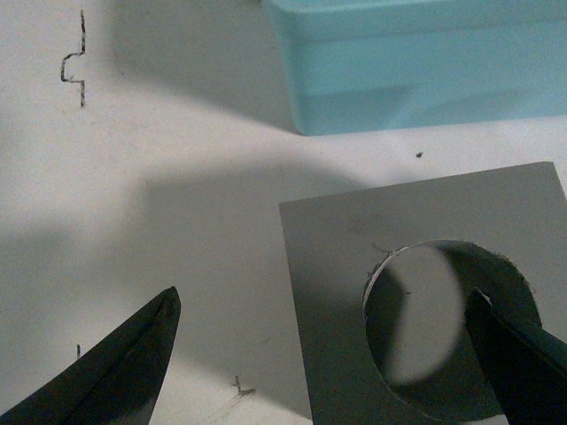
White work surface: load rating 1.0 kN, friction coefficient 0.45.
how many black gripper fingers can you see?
two
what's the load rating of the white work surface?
1.0 kN
Which object, the spot near (345,230) or the spot at pixel (519,349), has more distance to the camera? Tell me briefly.
The spot near (345,230) is deeper.
What's the range from the camera to the blue box near (416,53)? Tell me briefly.
That's 12.8 centimeters.
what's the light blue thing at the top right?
a box or bin
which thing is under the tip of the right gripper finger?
the grey square with a round hole
